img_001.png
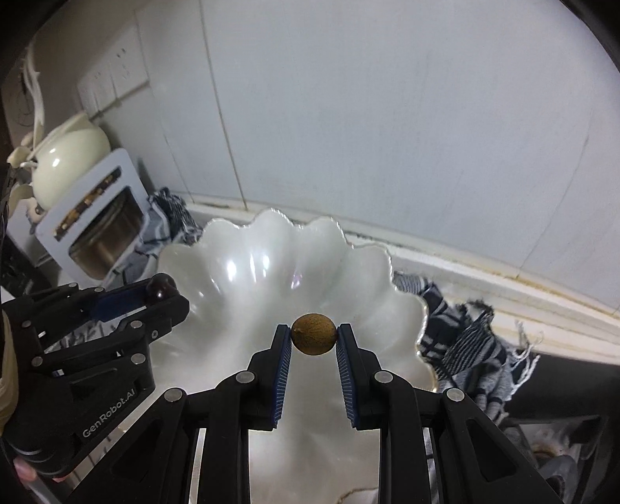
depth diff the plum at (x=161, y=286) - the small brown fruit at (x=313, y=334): 1.2 in
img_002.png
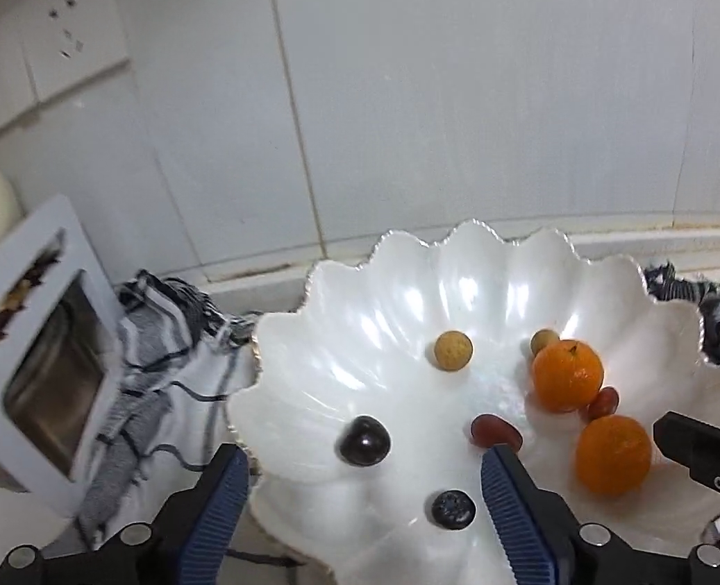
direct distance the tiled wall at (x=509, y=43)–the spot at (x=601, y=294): 7.6 in
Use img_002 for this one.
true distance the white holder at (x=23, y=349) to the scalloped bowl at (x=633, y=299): 15.9 in
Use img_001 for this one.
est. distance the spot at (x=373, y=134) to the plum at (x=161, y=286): 7.7 in
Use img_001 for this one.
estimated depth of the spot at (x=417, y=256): 9.4 in
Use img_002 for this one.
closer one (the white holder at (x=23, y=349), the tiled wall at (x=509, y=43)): the white holder
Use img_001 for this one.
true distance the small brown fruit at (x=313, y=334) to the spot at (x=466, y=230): 7.3 in
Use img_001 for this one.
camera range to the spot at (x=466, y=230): 7.8 in
